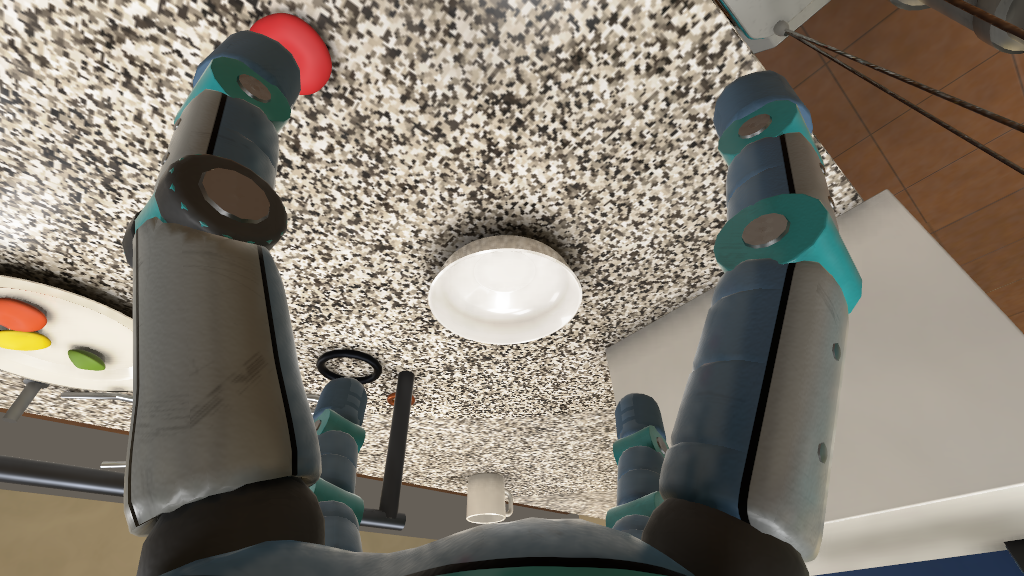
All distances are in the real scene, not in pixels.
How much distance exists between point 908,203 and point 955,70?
0.549 meters

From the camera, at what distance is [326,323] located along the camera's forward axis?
56.2 cm

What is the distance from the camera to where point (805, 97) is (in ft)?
4.441

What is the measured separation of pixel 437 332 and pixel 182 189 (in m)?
0.541

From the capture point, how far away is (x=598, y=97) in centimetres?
34.7

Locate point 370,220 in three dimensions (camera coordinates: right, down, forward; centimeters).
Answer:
(-13.9, -6.7, 43.4)

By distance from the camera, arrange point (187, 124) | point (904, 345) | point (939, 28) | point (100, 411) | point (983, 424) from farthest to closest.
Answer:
point (939, 28) → point (100, 411) → point (904, 345) → point (983, 424) → point (187, 124)

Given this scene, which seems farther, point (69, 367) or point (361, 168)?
point (69, 367)

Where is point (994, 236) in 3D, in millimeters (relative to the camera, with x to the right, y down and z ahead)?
(2031, -217, 1855)

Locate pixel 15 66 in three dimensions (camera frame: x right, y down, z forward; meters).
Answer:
(-0.353, -0.158, 0.314)

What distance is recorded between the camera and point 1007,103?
1.393 meters

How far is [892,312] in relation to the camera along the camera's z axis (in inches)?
15.07

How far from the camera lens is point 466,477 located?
105.8cm

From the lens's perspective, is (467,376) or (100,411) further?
(100,411)

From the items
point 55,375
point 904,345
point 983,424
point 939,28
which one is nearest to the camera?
point 983,424

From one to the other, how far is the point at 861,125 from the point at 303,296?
5.718 ft

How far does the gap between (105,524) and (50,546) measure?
14.21 inches

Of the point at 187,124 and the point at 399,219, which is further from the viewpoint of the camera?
the point at 399,219

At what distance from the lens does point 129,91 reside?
12.99 inches

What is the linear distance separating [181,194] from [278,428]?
1.22 inches

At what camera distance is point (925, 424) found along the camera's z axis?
1.111 ft

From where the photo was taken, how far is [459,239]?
458mm

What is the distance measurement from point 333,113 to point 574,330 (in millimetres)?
387
